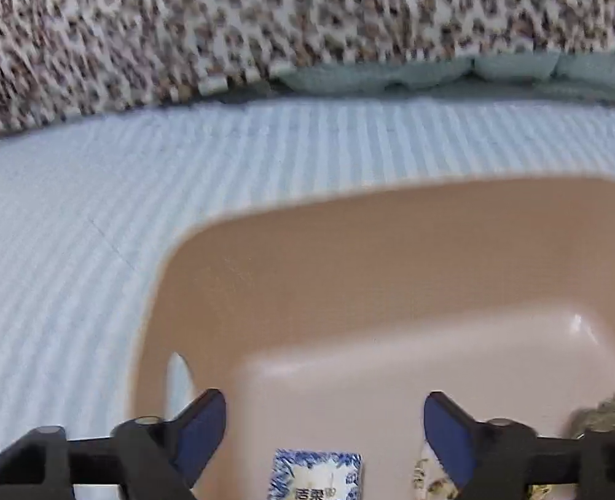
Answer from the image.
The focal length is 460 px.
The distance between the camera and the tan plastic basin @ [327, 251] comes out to 26.0 centimetres.
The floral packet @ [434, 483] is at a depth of 21.1 centimetres.
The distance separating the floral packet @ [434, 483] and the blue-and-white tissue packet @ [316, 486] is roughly 6.3 centimetres.
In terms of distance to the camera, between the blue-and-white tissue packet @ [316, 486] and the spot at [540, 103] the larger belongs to the spot at [540, 103].
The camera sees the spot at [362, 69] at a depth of 61.1 centimetres.
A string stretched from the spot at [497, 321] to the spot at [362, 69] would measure 43.8 centimetres.
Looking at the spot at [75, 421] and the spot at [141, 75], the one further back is the spot at [141, 75].
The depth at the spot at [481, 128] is 54.9 centimetres.
